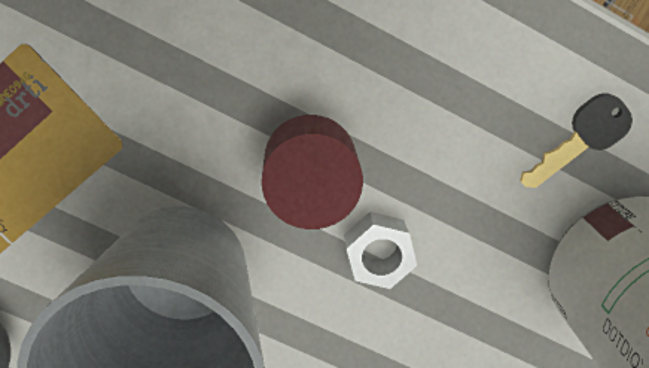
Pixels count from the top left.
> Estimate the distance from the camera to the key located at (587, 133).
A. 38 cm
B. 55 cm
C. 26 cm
C
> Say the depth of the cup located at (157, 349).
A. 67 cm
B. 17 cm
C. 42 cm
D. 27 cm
D
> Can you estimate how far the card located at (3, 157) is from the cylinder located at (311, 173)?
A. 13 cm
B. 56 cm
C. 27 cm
A
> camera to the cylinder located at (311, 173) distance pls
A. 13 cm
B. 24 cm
B
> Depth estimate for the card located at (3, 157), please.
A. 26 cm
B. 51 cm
A
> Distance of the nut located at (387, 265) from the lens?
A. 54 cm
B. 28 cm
B
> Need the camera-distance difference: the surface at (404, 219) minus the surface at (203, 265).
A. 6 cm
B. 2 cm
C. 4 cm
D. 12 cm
A
